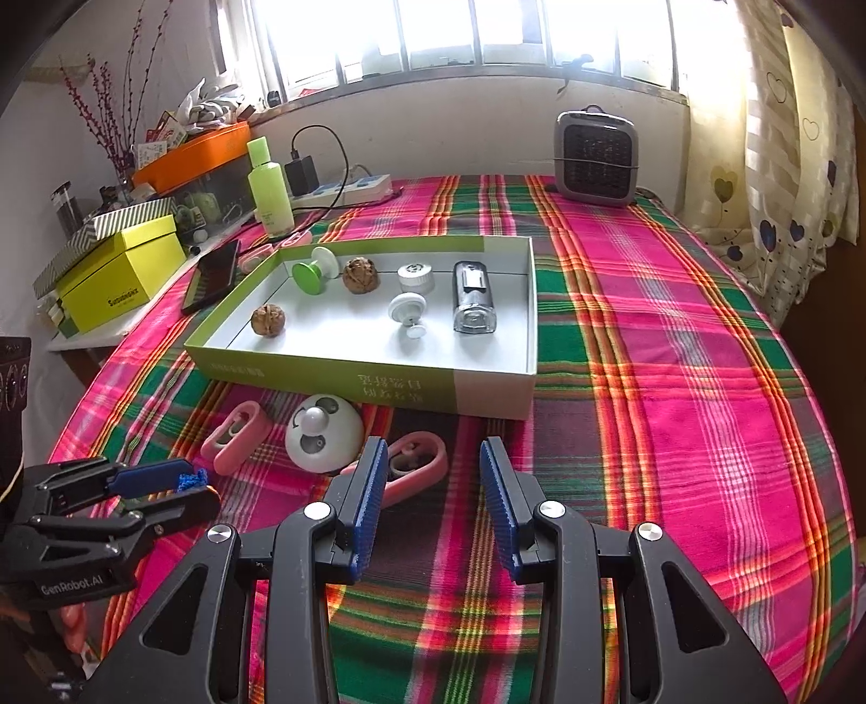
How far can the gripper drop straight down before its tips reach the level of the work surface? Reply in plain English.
To bring its tips level with the work surface, the hand must descend 3.0 centimeters.
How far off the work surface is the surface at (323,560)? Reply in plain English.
Relative to the work surface, the height of the surface at (323,560) is 7.2 centimeters.
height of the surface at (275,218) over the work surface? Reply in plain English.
Relative to the work surface, the height of the surface at (275,218) is 2.9 centimeters.
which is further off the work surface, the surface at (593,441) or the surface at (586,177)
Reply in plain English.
Of the surface at (593,441) and the surface at (586,177), the surface at (586,177) is higher.
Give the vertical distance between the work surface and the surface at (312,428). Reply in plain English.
Measured up from the work surface, the surface at (312,428) is at 2.2 centimeters.
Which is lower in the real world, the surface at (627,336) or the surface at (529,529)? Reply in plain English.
Of the surface at (627,336) and the surface at (529,529), the surface at (627,336) is lower.
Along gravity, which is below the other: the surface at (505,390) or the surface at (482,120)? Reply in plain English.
The one that's lower is the surface at (505,390).
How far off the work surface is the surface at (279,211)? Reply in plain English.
The surface at (279,211) is 3.7 centimeters above the work surface.
